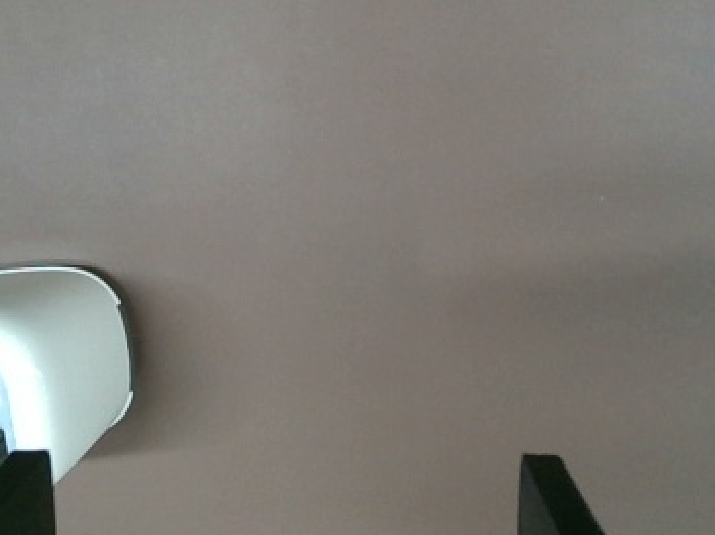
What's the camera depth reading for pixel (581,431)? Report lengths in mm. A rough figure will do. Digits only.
638
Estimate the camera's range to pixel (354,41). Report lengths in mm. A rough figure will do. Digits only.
588
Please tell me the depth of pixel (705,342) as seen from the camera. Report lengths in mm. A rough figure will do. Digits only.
624
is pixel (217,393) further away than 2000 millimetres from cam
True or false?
False
